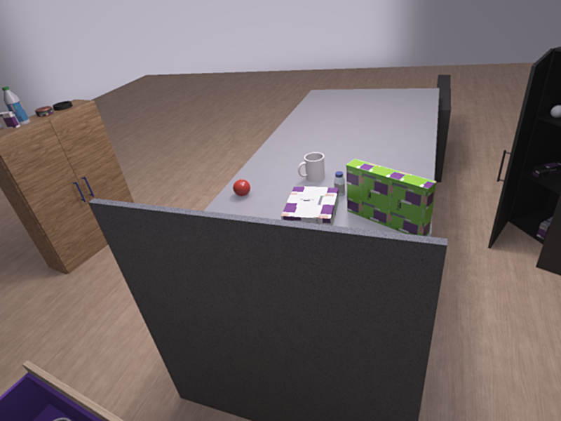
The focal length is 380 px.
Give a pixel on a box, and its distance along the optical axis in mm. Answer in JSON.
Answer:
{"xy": [312, 205], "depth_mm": 1339}

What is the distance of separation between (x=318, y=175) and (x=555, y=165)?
1316 millimetres

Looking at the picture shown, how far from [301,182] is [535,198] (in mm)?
1462

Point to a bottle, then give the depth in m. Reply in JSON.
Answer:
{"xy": [339, 183], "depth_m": 1.447}

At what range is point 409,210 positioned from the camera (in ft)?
3.89

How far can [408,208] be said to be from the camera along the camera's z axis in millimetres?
1183

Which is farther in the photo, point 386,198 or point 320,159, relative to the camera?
point 320,159

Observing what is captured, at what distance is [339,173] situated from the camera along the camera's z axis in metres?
1.44

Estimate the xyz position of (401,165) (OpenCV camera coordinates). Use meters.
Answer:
(0.523, -0.193, 1.628)

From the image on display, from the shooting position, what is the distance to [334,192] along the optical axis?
139.3 centimetres

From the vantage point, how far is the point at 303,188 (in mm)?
1444

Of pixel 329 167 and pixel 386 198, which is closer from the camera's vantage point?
pixel 386 198

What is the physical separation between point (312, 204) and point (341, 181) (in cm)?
18.2

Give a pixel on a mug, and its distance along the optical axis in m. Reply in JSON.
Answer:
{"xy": [313, 167], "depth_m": 1.558}

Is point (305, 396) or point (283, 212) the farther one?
point (283, 212)

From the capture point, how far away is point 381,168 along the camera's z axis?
48.45 inches

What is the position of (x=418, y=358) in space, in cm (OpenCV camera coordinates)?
(32.7, 35.1, 89.4)

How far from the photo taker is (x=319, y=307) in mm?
914

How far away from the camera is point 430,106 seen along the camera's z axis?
217.1 centimetres

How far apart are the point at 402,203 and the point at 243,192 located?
0.64 metres
